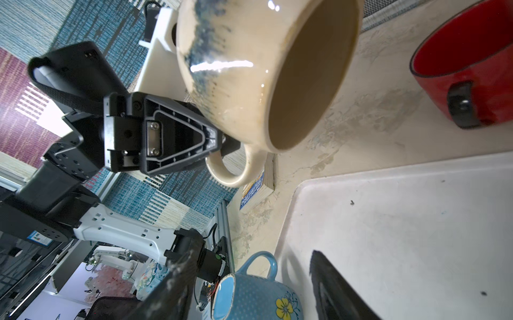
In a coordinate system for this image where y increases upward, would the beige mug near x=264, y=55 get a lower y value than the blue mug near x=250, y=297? No.
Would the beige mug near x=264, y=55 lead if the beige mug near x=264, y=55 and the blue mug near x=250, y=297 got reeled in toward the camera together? Yes.
